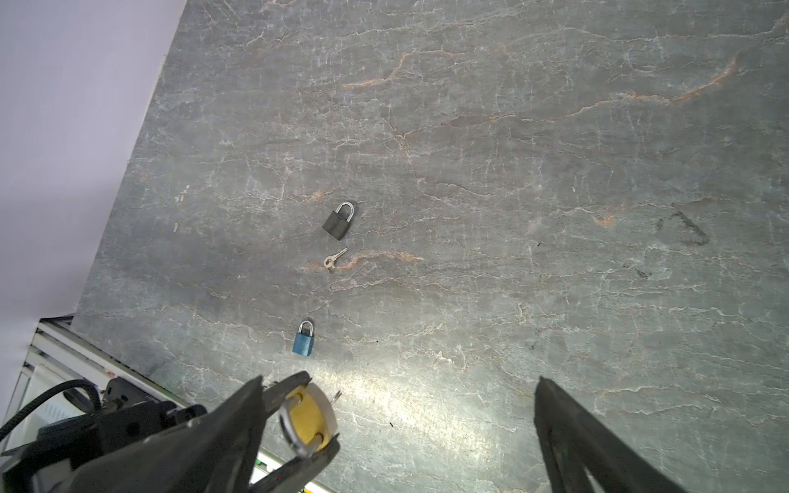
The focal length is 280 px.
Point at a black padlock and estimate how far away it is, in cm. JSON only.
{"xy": [339, 220], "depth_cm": 39.4}
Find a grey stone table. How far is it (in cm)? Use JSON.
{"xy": [512, 171], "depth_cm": 35.8}
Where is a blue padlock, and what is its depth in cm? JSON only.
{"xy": [304, 339], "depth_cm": 38.3}
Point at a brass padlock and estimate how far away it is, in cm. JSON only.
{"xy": [307, 420], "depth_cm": 11.5}
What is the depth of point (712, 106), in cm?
31.6
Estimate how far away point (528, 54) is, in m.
0.375
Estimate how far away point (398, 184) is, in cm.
39.2
